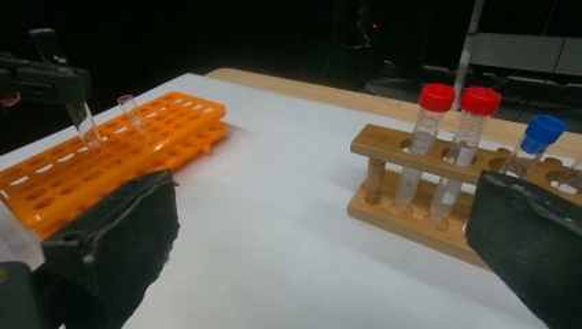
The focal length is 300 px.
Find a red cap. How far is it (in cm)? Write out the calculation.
Position in the image: (437, 95)
Endpoints: (421, 92), (452, 102)
Size in the image = sqrt((452 - 421)^2 + (102 - 92)^2) = 33 px
Physical size: about 2.0 cm
Distance = focal length * physical size / size in the image = 300 * 2.0 / 33 = 18.2 cm
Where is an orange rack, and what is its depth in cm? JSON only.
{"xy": [56, 183], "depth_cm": 30.2}
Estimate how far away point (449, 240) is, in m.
0.238
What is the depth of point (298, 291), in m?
0.232
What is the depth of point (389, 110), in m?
0.481
